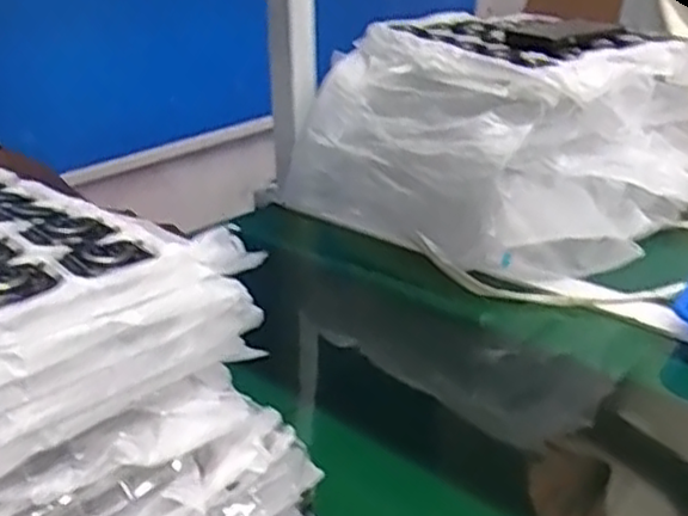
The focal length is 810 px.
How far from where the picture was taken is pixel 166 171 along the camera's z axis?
152.9 centimetres

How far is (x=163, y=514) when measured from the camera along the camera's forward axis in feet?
1.35

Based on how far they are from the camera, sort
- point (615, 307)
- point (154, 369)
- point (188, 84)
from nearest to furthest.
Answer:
point (154, 369) < point (615, 307) < point (188, 84)

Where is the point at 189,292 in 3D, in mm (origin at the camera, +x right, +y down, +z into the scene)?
(-79, 17, 411)

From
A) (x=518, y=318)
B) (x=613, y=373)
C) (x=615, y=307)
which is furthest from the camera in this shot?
(x=613, y=373)

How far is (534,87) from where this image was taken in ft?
2.55

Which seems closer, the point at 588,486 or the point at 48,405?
the point at 48,405

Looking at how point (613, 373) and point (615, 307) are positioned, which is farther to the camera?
point (613, 373)

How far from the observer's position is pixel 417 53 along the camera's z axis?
0.85 metres

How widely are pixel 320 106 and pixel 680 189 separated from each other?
1.292ft

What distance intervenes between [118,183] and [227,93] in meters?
0.26

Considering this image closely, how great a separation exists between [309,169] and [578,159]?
0.29 meters

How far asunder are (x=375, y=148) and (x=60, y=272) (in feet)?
1.58

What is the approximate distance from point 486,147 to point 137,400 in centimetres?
45.7

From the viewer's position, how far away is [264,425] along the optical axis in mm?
459

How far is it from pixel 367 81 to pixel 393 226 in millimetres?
166

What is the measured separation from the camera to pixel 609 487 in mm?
1285

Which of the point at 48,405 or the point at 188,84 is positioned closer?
the point at 48,405

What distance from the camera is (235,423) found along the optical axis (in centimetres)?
43.6

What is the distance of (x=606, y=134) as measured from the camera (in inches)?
32.60

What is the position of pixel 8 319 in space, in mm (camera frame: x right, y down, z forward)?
(-150, 27, 354)

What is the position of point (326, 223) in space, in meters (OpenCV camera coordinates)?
(-0.022, -0.043, 1.011)

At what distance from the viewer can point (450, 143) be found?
79.4 cm
